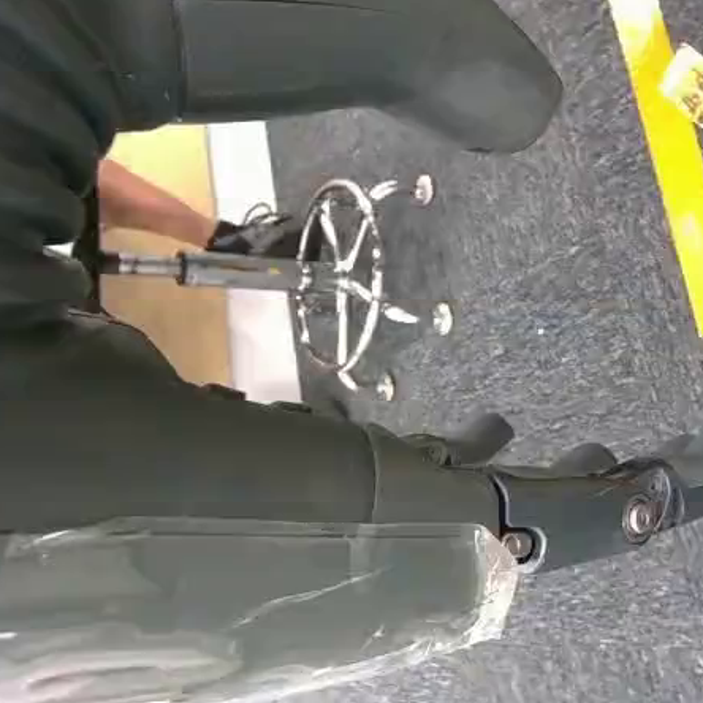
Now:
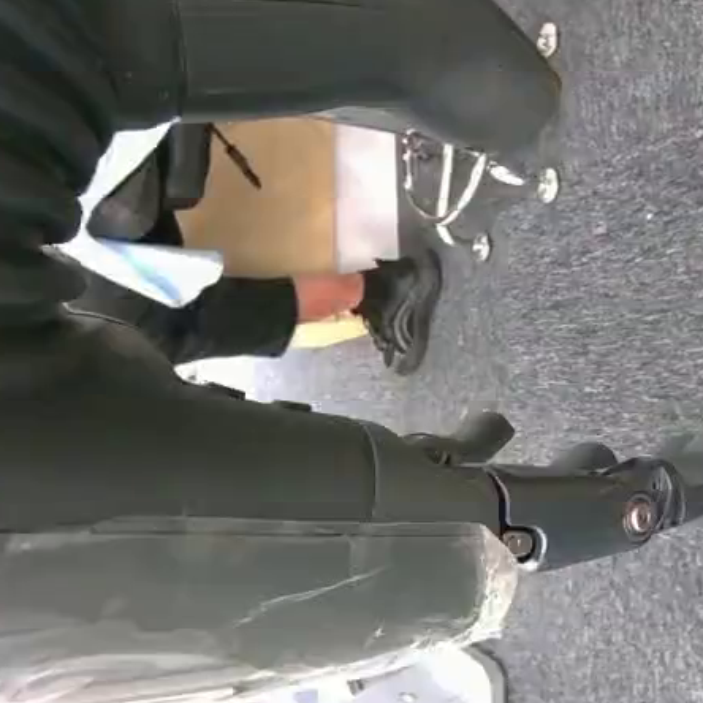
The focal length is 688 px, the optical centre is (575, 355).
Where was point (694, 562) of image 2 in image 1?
[640, 660]
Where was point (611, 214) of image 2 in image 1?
[506, 335]
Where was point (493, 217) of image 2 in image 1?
[393, 357]
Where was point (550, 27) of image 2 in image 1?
[425, 178]
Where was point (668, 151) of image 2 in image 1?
[549, 270]
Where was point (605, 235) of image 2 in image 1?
[503, 355]
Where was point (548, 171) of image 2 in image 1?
[441, 306]
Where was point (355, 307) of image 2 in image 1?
hidden
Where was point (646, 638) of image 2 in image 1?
out of view
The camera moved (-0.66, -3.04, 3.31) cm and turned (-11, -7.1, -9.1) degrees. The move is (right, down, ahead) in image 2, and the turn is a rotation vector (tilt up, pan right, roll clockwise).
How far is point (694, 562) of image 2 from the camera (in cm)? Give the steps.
In image 1: (640, 660)
Lens distortion: small
With the camera's turn undone = (640, 660) rotated by (11, 7.1, 9.1) degrees = (683, 529)
Disparity in y = 529 - 562 = -33 px
Pixels from centre = 529 - 355 = 174 px
Depth = (focal length × move down - pixels from centre × move ahead) / disparity = (688 × (-3.04) - 174 × 3.31) / (-33) = (-2091.52 - 575.94) / (-33) = -2667.46 / (-33) = 80.8 cm
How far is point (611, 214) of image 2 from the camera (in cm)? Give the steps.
In image 1: (506, 335)
Lens distortion: small
With the camera's turn undone = (506, 335) rotated by (11, 7.1, 9.1) degrees = (606, 197)
Disparity in y = 197 - 214 = -17 px
Pixels from centre = 197 - 355 = -158 px
Depth = (focal length × move down - pixels from centre × move ahead) / disparity = (688 × (-3.04) - (-158) × 3.31) / (-17) = (-2091.52 - (-522.98)) / (-17) = -1568.54 / (-17) = 92.3 cm
